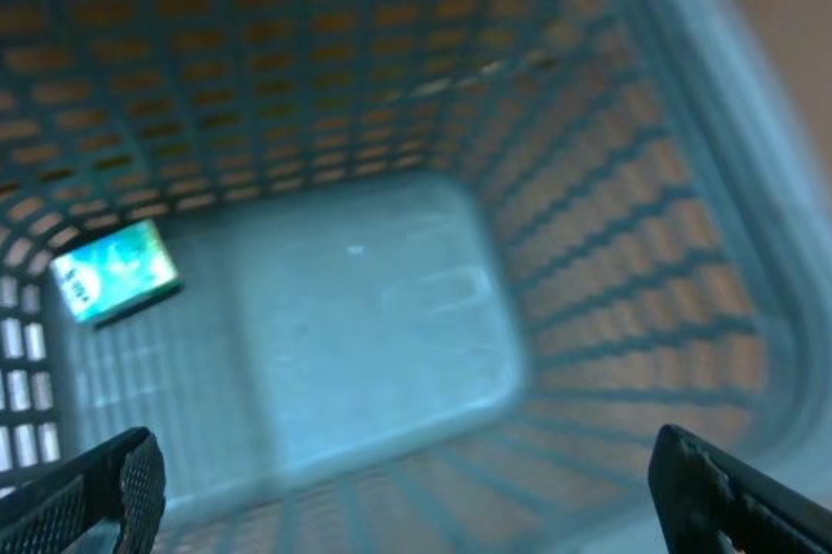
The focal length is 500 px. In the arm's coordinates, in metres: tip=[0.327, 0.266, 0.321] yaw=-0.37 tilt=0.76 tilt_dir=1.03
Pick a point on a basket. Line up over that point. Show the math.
Basket: at (777, 308)
Going straight down, the gripper lands at: (343, 434)
Error right in the image ≈ 0.167 m
Error up in the image ≈ 0.052 m
Image right, in the arm's axes = (cos(yaw), sin(yaw)) = (cos(-0.37), sin(-0.37)) = (0.932, -0.362)
Image up, in the arm's axes = (-sin(yaw), cos(yaw)) = (0.362, 0.932)
Move = error right × image right + error up × image up = 0.167 × (0.932, -0.362) + 0.052 × (0.362, 0.932) = (0.174, -0.012) m
New position = tip + move = (0.327, 0.266) + (0.174, -0.012) = (0.501, 0.254) m
Length of the move = √(0.174² + (-0.012)²) = 0.174 m
Lined up before the move (within 0.02 m)? 0.174 ≥ 0.02, so no
